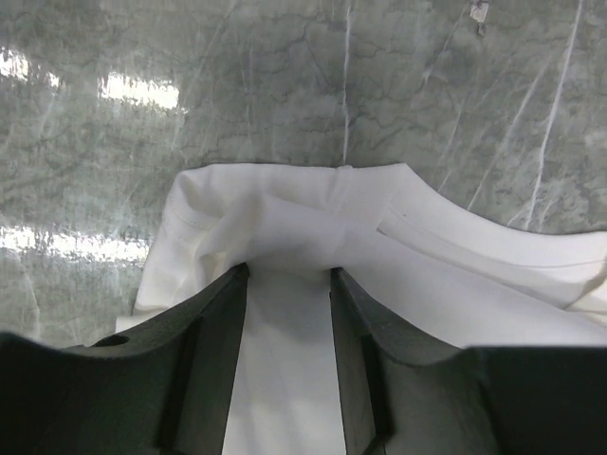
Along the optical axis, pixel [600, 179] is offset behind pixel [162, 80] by 5.3 cm.
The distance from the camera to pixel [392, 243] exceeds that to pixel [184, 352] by 9.1 cm.
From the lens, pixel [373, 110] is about 14.9 cm away.
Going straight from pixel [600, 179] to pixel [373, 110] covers 12.7 cm.
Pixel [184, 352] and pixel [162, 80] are 9.9 cm apart.
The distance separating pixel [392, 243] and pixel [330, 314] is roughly 4.2 cm.
